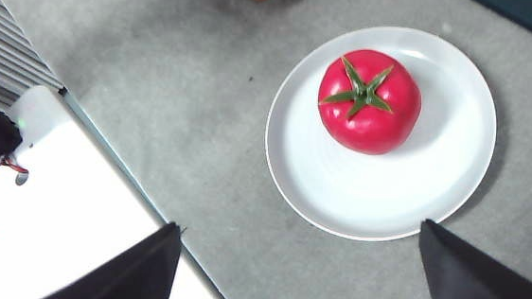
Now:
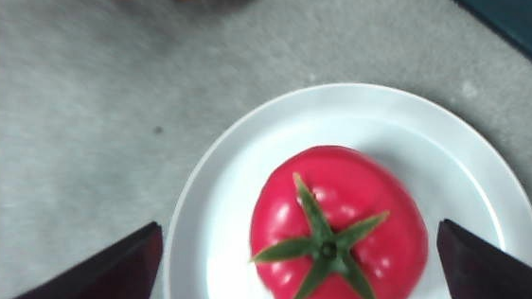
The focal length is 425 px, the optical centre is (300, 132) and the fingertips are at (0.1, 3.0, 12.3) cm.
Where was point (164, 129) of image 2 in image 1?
[254, 77]
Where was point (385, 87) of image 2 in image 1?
[394, 27]
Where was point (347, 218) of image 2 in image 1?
[372, 77]
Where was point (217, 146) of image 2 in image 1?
[293, 73]
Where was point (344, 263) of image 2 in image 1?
[371, 98]
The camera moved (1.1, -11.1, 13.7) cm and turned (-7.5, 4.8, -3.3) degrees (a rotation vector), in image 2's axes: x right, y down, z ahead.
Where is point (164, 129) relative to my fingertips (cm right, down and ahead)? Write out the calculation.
Match in image 1: (254, 77)
Lens distortion: small
Corrected for the turn = (254, 77) rotated by (7.5, -4.8, 3.3) degrees = (221, 14)
Parallax in y = 14 − 129 = -115 px
Pixels from centre = 14 − 132 = -118 px
Depth = (focal length × move down − pixels from centre × move ahead) ÷ parallax = (425 × (-11.1) − (-118) × 13.7) ÷ (-115) = (-4717.5 − (-1616.6)) ÷ (-115) = -3100.9 ÷ (-115) = 27.0 cm
Right of the camera = (x − centre x) × depth ÷ focal length = (164 − 300) × 27.0 ÷ 425 = -8.6 cm
Down from the camera = (y − centre y) × depth ÷ focal length = (129 − 132) × 27.0 ÷ 425 = -0.2 cm
From the fingertips = (right, down, depth) − fingertips = (-8.6, -0.2, 27.0) − (0.1, 3.0, 12.3) = (-8.7, -3.2, 14.7) cm
Between the fingers? no
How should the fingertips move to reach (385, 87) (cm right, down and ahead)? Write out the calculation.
Match in image 1: (394, 27)
Lens distortion: small
Corrected for the turn = (394, 27) rotated by (7.5, -4.8, 3.3) degrees = (368, -27)
Parallax in y = -27 − 87 = -114 px
Pixels from centre = -27 − 132 = -159 px
Depth = (focal length × move down − pixels from centre × move ahead) ÷ parallax = (425 × (-11.1) − (-159) × 13.7) ÷ (-114) = (-4717.5 − (-2178.3)) ÷ (-114) = -2539.2 ÷ (-114) = 22.3 cm
Right of the camera = (x − centre x) × depth ÷ focal length = (385 − 300) × 22.3 ÷ 425 = 4.5 cm
Down from the camera = (y − centre y) × depth ÷ focal length = (87 − 132) × 22.3 ÷ 425 = -2.4 cm
From the fingertips = (right, down, depth) − fingertips = (4.5, -2.4, 22.3) − (0.1, 3.0, 12.3) = (4.4, -5.4, 10.0) cm
Between the fingers? no
